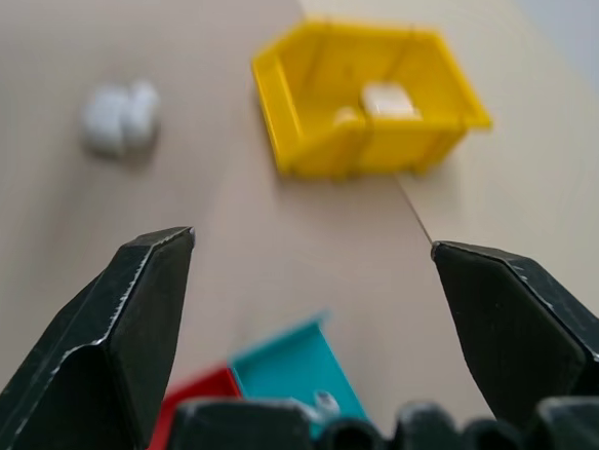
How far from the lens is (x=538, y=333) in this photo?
6.5cm

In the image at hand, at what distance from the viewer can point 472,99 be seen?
1.187 feet

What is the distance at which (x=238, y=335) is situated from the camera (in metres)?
0.248

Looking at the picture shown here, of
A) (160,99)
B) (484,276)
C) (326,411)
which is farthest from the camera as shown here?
(160,99)

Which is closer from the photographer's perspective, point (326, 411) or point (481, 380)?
point (481, 380)

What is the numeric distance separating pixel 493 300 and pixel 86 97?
1.079 ft

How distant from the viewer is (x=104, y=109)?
290 millimetres

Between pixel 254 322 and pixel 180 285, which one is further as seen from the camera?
pixel 254 322

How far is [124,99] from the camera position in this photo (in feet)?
0.969

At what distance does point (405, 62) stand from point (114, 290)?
0.403 m

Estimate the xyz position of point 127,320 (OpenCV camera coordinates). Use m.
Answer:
(-0.026, 0.014, 0.060)

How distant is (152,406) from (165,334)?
0.013m

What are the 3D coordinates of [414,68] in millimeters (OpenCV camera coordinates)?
(116, -158, 408)

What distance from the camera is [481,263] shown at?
0.081m

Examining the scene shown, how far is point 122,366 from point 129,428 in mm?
13

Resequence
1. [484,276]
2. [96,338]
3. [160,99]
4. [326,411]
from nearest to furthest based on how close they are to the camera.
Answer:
[96,338] → [484,276] → [326,411] → [160,99]

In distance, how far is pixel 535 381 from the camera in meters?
0.066

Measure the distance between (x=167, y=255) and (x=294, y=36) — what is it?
309 mm

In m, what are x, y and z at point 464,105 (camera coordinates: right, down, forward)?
(0.149, -0.108, 0.368)

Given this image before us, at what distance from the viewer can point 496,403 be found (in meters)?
0.076

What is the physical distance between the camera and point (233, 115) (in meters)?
0.341

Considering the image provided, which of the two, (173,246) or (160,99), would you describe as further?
(160,99)

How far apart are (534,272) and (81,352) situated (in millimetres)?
74
